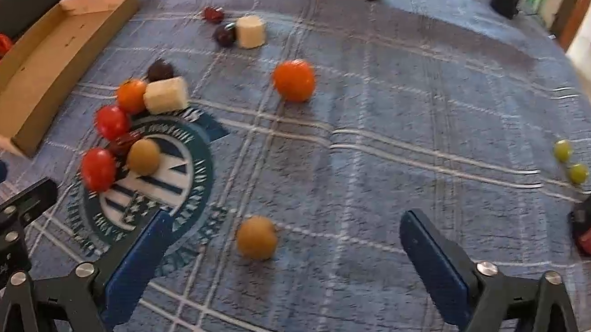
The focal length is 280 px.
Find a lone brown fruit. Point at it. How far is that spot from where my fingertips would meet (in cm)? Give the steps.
Where the fingertips would meet: at (287, 206), depth: about 12.9 cm
Lone brown fruit: at (257, 237), depth: about 15.4 cm
Forward = object depth - fingertip depth = 15.4 - 12.9 = 2.5 cm
Right of the fingertips: about -1.7 cm
Down from the fingertips: about 2.6 cm
Straight-line distance = sqrt(forward^2 + right^2 + down^2) = sqrt(2.5^2 + (-1.7)^2 + 2.6^2) = 4.0 cm
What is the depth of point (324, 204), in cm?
18.4
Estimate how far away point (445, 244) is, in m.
0.08
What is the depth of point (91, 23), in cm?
35.6
